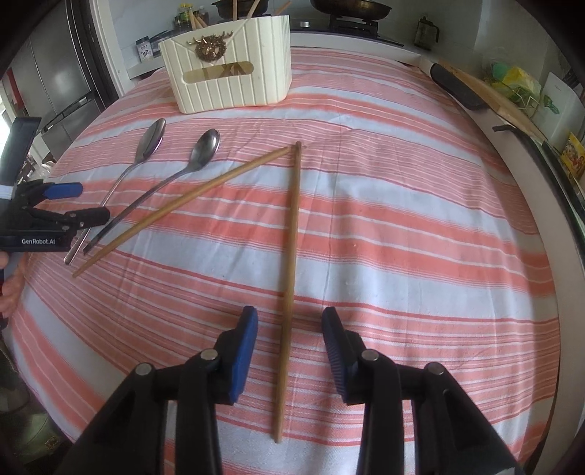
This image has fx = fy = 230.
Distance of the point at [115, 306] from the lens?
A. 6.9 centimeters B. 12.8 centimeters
B. 12.8 centimeters
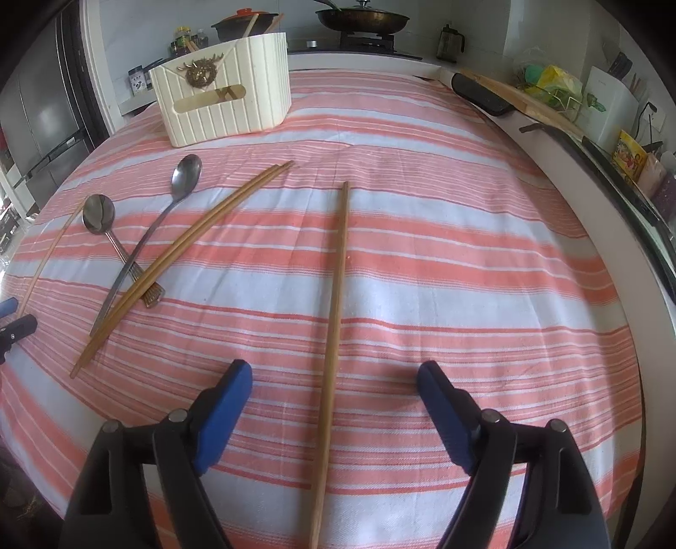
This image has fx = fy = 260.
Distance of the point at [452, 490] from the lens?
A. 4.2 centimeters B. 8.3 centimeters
B. 8.3 centimeters
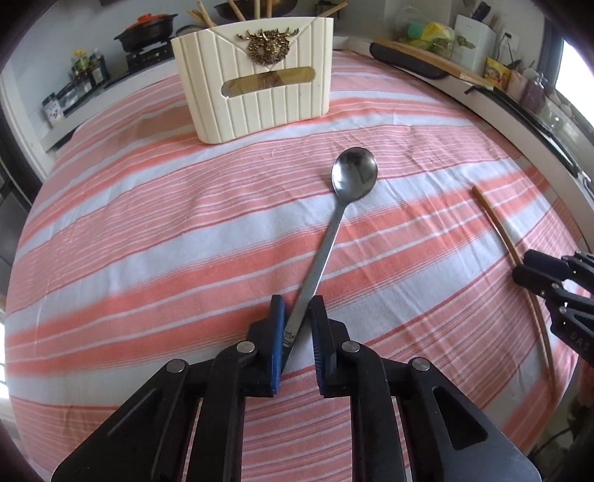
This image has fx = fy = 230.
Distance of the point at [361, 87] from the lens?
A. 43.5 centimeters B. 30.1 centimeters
B. 30.1 centimeters
